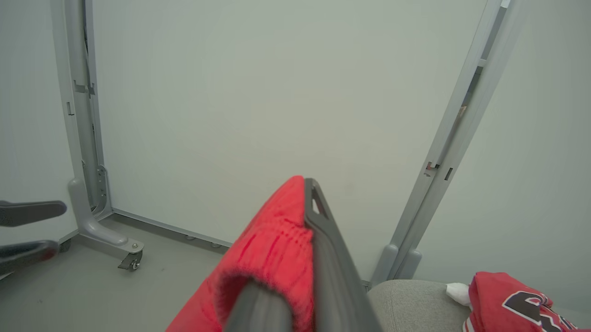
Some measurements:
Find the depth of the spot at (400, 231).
~67.6 cm
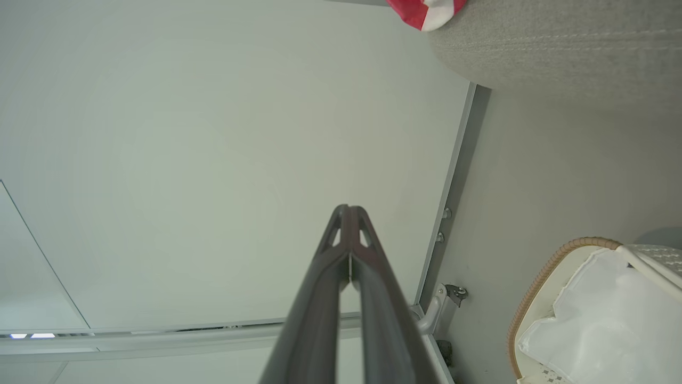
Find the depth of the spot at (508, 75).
~25.9 cm
